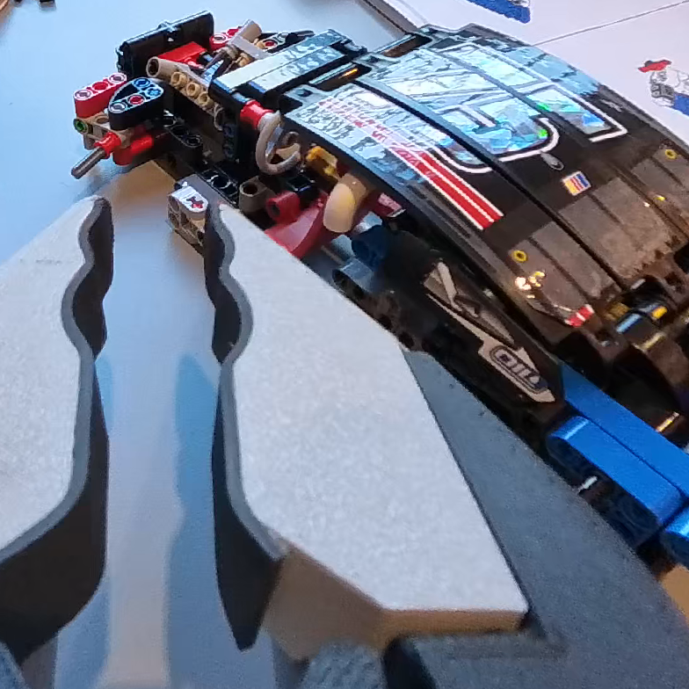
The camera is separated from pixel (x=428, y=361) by 10.0cm.
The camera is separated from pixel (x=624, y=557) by 8.1cm.
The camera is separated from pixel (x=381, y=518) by 7.8cm.
